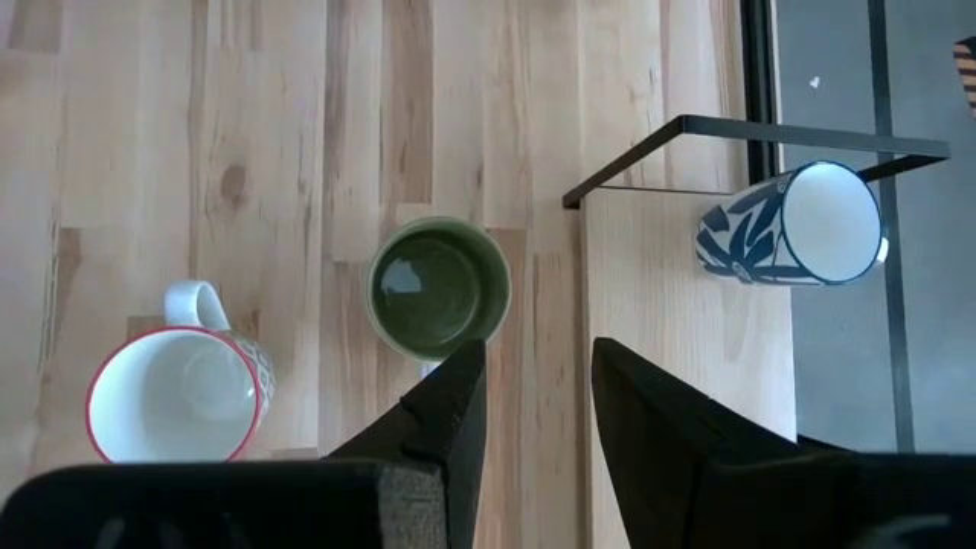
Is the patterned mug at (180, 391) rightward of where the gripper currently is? No
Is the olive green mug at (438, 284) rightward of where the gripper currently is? No
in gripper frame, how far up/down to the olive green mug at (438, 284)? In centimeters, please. Move 9.2 centimeters down.
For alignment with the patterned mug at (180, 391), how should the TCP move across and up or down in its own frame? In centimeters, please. Move 23.8 centimeters left and 14.5 centimeters down.
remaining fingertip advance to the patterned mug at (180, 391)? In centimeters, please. 20.4 centimeters in the pointing direction.
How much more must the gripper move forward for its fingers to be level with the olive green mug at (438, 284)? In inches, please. Looks like 11.0 inches.
